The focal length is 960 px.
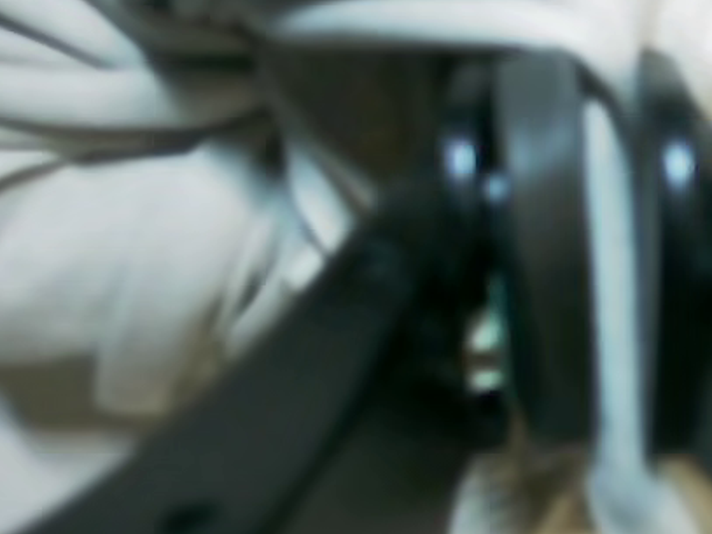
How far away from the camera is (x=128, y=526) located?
2.57 inches

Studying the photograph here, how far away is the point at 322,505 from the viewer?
0.222 ft

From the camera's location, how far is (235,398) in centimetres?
7.6

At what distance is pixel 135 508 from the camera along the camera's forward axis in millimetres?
67

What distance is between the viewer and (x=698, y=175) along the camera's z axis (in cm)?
9.1
